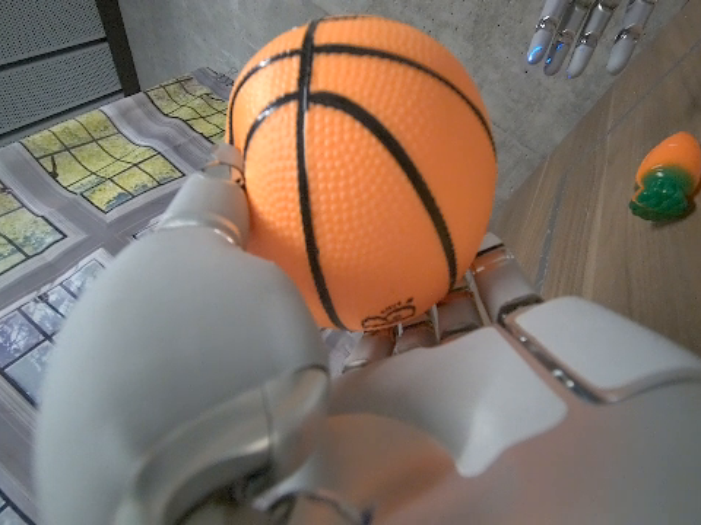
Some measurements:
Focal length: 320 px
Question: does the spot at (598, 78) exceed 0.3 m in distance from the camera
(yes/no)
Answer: yes

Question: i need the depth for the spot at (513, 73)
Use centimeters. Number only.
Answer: 71.1

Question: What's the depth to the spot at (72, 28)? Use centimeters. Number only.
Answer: 116.0

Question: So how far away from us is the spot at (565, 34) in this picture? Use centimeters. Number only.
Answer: 29.5

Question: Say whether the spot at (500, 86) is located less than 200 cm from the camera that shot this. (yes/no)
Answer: yes

